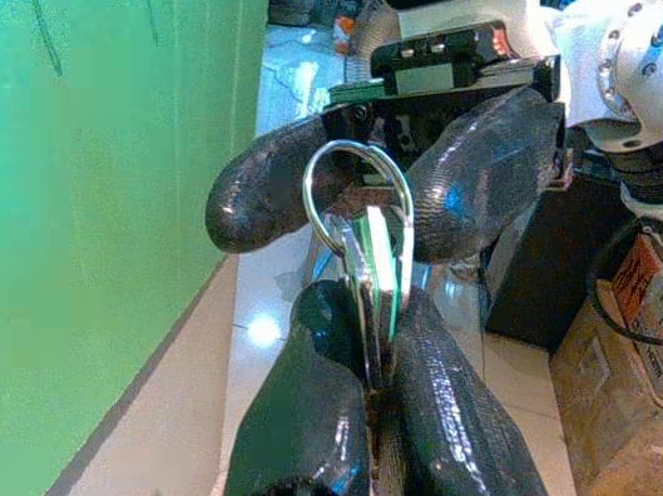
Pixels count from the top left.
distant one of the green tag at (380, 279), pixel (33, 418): pixel (33, 418)
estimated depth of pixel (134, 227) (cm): 34.3
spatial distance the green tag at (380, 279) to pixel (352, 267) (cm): 0.6
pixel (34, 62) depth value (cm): 22.6
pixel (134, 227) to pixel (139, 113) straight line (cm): 7.6
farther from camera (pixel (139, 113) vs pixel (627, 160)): pixel (139, 113)
